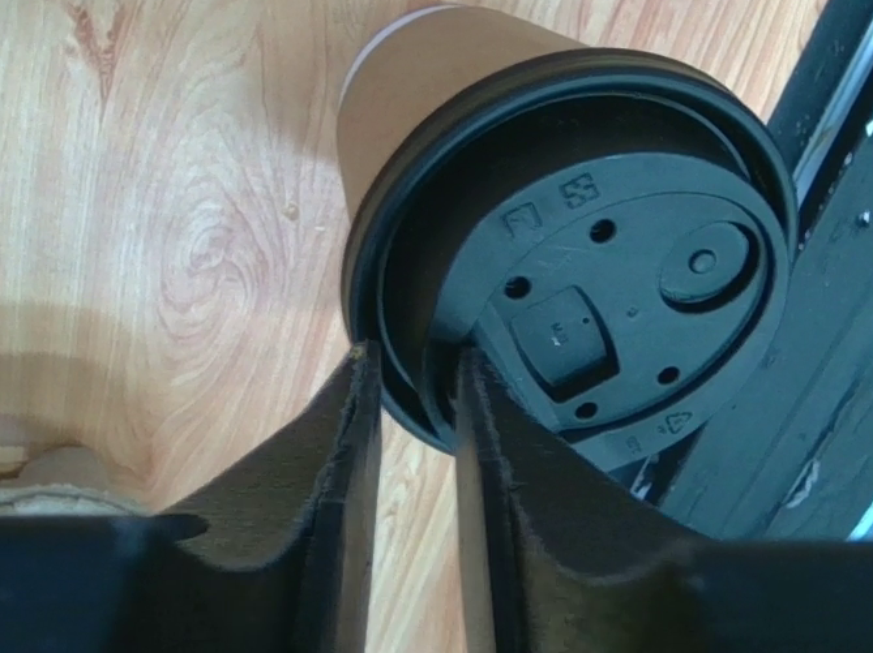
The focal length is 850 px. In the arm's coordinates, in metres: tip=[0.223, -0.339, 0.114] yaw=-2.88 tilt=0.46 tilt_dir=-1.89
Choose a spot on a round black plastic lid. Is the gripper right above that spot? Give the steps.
Round black plastic lid: at (607, 276)
Going straight down, the gripper lands at: (325, 159)
Error right in the image ≈ 0.031 m
Error up in the image ≈ 0.019 m, ignoring height (the point only appears below the landing spot because of the viewpoint)
Image right, in the arm's axes = (cos(yaw), sin(yaw)) = (cos(-2.88), sin(-2.88)) = (-0.966, -0.259)
Image up, in the arm's axes = (-sin(yaw), cos(yaw)) = (0.259, -0.966)
Move = error right × image right + error up × image up = 0.031 × (-0.966, -0.259) + 0.019 × (0.259, -0.966) = (-0.025, -0.026) m
New position = tip + move = (0.223, -0.339) + (-0.025, -0.026) = (0.198, -0.365) m
Distance to move = √((-0.025)² + (-0.026)²) = 0.036 m
Lined up (within 0.02 m)? 0.036 ≥ 0.02, so no
